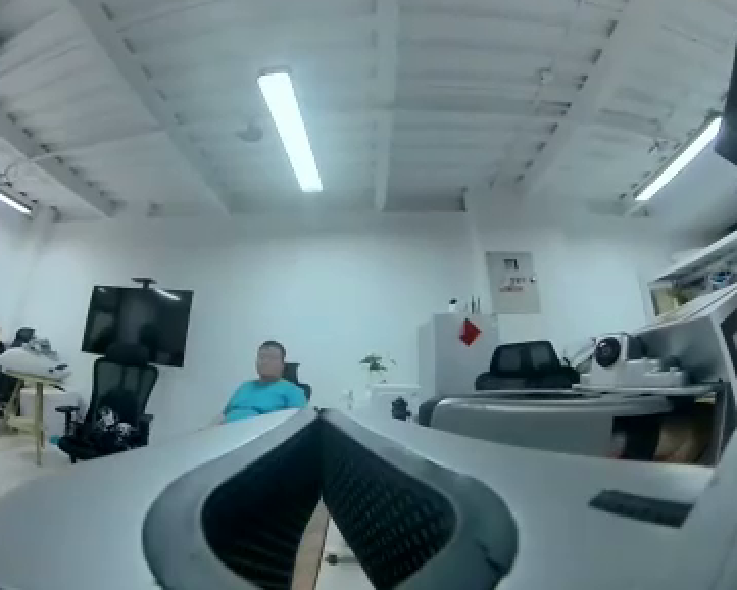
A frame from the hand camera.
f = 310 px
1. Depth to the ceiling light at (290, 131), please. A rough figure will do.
2.02 m
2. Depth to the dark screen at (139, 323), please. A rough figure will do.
2.90 m
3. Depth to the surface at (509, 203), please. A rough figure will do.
3.28 m
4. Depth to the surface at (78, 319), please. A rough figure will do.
2.79 m
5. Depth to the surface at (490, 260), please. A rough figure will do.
3.17 m
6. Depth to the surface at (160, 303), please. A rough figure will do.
2.98 m
